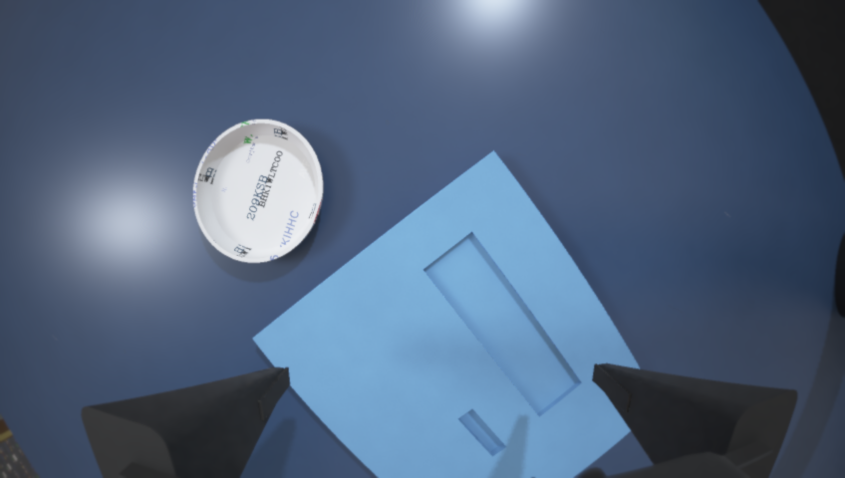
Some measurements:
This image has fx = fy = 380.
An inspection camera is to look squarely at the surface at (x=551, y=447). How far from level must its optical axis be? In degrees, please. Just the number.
90

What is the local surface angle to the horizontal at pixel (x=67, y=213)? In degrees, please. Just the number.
0

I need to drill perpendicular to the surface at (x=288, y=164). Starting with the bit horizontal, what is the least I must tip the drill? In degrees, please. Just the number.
90

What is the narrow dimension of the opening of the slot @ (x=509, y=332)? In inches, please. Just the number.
1

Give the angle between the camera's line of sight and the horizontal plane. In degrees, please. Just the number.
87

